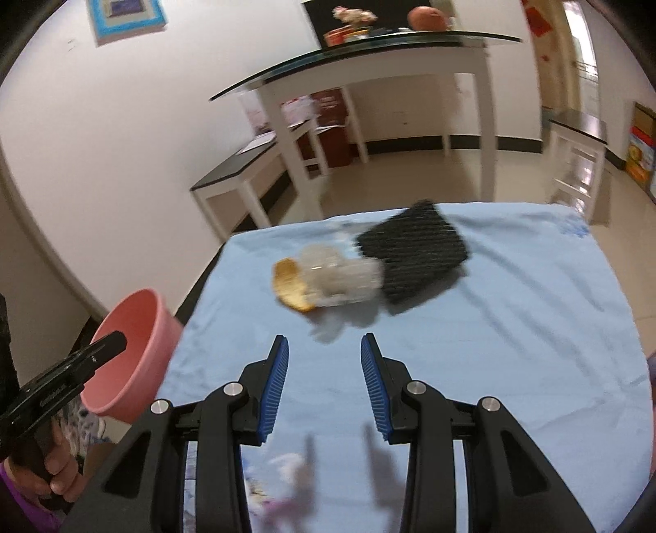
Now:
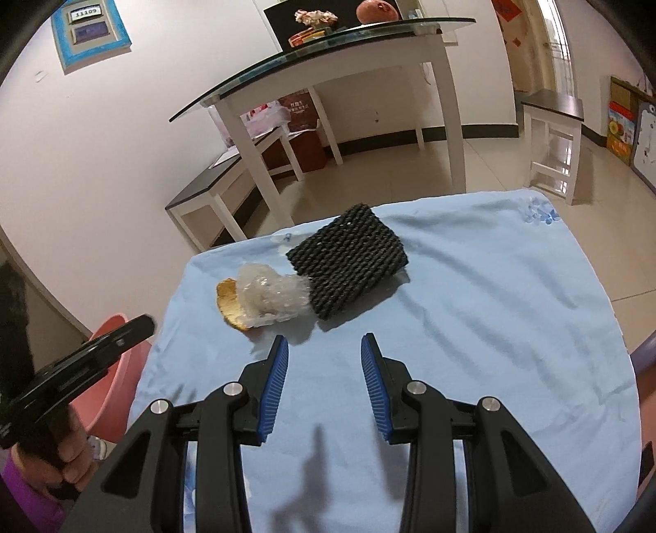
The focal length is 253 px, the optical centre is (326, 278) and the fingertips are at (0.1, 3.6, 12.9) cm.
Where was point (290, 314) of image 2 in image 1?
[361, 296]
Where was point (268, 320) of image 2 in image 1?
[336, 301]
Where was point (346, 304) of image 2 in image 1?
[415, 291]
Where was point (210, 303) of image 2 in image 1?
[260, 283]
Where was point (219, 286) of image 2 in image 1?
[277, 265]
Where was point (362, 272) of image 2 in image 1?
[430, 262]
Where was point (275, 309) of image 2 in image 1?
[347, 290]
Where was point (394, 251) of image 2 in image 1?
[457, 247]
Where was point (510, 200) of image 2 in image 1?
[550, 212]
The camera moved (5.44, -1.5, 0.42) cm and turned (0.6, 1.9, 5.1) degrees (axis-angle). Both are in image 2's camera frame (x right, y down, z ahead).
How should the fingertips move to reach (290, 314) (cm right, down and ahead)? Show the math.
Match in image 1: (361, 296)
Lens distortion: small
Corrected for the turn = (361, 296) rotated by (-0.6, -1.9, -5.1) degrees = (354, 296)
Shift in x = 354 − 290 = 64 px
Pixels from centre = 354 − 326 = 28 px
Depth = (focal length × move right − pixels from centre × move ahead) ÷ shift = (253 × 5.44 − 28 × 0.42) ÷ 64 = (1376.32 − 11.76) ÷ 64 = 1364.56 ÷ 64 = 21.3 cm
Right of the camera = (x − centre x) × depth ÷ focal length = (290 − 326) × 21.3 ÷ 253 = -3.0 cm
Down from the camera = (y − centre y) × depth ÷ focal length = (314 − 278) × 21.3 ÷ 253 = 3.0 cm
Offset = (right, down, depth) − fingertips = (-3.0, 3.0, 21.3) − (0.1, 3.6, 12.9) = (-3.1, -0.6, 8.4) cm
Would the fingertips close on that exact spot? no
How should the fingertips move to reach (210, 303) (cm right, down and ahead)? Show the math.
Match in image 1: (260, 283)
Lens distortion: too large to triangulate
Depth by eye ≈ 29.7 cm
Right of the camera ≈ -14.7 cm
Down from the camera ≈ 3.2 cm
Offset = (right, down, depth) − fingertips = (-14.7, 3.2, 29.7) − (0.1, 3.6, 12.9) = (-14.8, -0.4, 16.8) cm
Would the fingertips close on that exact spot? no
